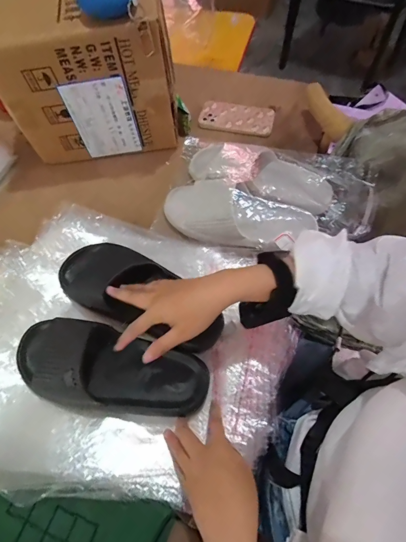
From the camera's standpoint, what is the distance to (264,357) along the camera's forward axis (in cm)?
46.4

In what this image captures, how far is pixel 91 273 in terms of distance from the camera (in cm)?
51.1

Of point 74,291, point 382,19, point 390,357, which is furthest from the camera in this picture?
point 382,19

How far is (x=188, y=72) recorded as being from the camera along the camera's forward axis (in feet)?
2.485

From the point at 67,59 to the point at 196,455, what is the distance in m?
0.577

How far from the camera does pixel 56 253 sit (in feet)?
1.730

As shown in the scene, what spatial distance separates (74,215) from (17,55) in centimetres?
24.6

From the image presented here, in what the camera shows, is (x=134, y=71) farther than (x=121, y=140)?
No

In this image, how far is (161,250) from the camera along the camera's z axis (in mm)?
540

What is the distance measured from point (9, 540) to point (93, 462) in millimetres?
140

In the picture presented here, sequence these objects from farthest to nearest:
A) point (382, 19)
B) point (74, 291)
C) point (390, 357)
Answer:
point (382, 19)
point (74, 291)
point (390, 357)

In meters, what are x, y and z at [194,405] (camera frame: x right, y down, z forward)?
(-0.011, 0.177, 0.421)

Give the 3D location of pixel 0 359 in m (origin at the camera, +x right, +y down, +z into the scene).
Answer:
(-0.285, 0.125, 0.452)

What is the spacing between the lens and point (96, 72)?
50.9cm

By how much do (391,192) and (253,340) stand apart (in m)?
0.389

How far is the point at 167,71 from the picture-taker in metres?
0.533

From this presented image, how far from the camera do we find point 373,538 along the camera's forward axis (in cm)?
22.3

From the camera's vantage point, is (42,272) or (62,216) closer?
(42,272)

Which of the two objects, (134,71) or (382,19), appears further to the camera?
(382,19)

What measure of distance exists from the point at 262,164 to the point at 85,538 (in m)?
0.599

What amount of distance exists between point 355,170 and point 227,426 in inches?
18.72

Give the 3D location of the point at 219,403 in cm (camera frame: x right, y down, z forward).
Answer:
(2.2, 18.0, 43.6)

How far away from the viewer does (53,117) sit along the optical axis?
1.840ft
